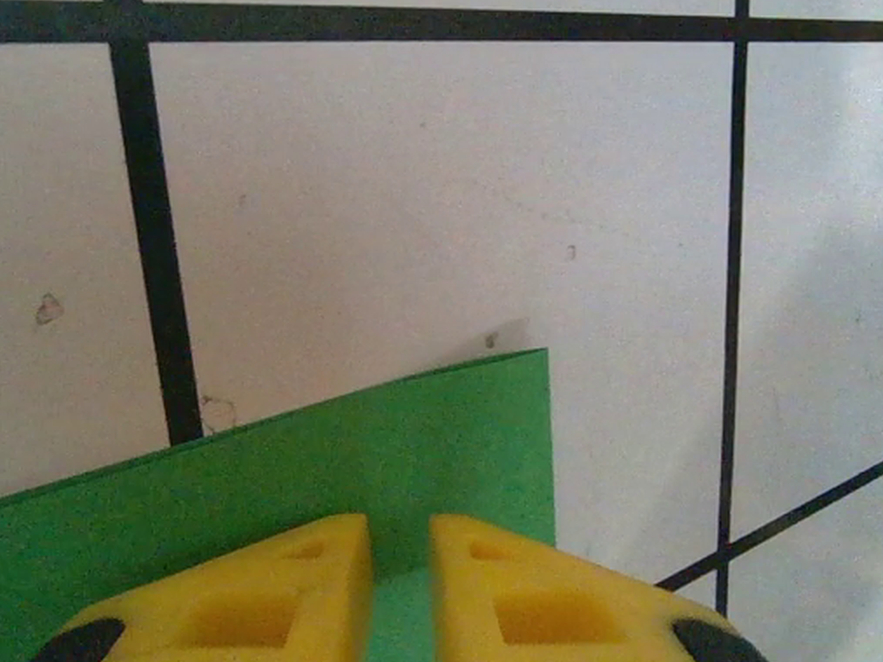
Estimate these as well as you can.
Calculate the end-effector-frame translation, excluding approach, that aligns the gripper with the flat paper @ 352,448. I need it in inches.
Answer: Left by 0.2 inches, up by 0.6 inches.
